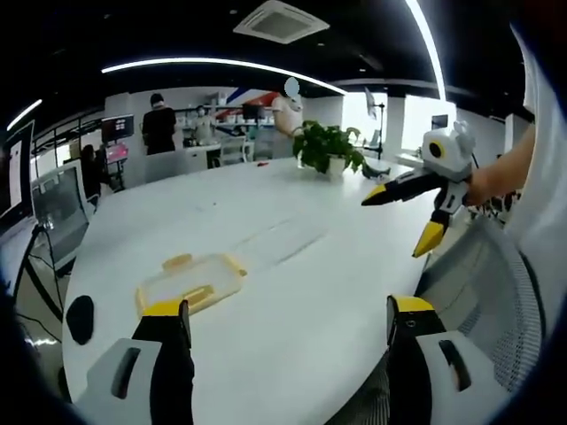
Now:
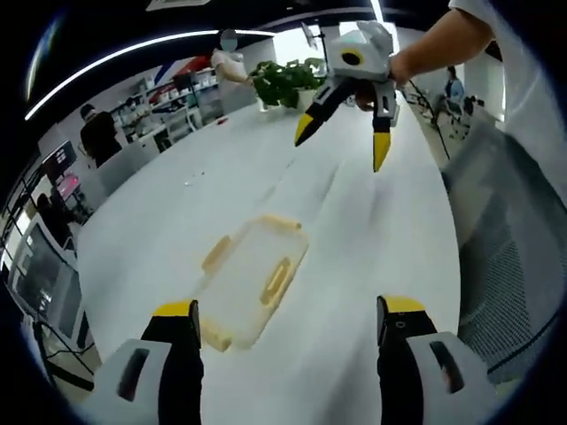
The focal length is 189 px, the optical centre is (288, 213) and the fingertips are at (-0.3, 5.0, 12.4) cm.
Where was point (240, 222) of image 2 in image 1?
[209, 251]
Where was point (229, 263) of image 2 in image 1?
[182, 273]
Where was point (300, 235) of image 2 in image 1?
[238, 280]
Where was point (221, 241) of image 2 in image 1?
[184, 255]
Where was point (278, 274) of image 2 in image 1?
[196, 292]
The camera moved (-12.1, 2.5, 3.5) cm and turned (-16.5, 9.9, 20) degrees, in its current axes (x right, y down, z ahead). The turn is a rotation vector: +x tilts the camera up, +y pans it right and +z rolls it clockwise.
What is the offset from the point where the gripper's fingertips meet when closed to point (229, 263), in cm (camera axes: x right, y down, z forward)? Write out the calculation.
Match in image 1: (182, 273)
Lens distortion: too large to triangulate
Depth ≈ 25.4 cm
Right of the camera ≈ -8.3 cm
Down from the camera ≈ 7.1 cm
Offset = (right, down, depth) − fingertips = (-8.3, 7.1, 25.4) − (-0.3, 5.0, 12.4) = (-8.0, 2.1, 13.0) cm
Would closing now pinch that exact spot? no
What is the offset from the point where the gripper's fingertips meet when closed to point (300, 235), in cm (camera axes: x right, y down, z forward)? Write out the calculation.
Match in image 1: (238, 280)
Lens distortion: small
Without the rotation = (238, 280) rotated by (16.5, -9.9, -20) degrees = (223, 244)
Parallax in x = 223 − 300 = -77 px
Pixels from centre = 223 − 288 = -65 px
Depth = (focal length × move right − pixels from centre × move ahead) ÷ parallax = (189 × (-12.1) − (-65) × 3.5) ÷ (-77) = (-2286.9 − (-227.5)) ÷ (-77) = -2059.4 ÷ (-77) = 26.7 cm
Right of the camera = (x − centre x) × depth ÷ focal length = (300 − 288) × 26.7 ÷ 189 = 1.7 cm
Down from the camera = (y − centre y) × depth ÷ focal length = (235 − 213) × 26.7 ÷ 189 = 3.1 cm
Offset = (right, down, depth) − fingertips = (1.7, 3.1, 26.7) − (-0.3, 5.0, 12.4) = (2.0, -1.9, 14.3) cm
Would closing now pinch that exact spot? no
